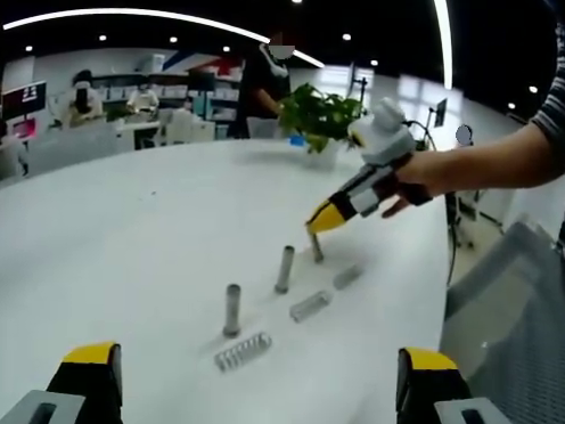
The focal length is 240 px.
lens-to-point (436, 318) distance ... 9.8 inches
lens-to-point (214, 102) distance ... 168.6 inches
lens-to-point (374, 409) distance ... 5.5 inches
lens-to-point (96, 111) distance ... 59.7 inches
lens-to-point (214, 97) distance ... 168.0 inches
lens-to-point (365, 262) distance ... 13.9 inches
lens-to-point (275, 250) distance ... 13.8 inches
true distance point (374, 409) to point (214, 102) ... 195.2 inches
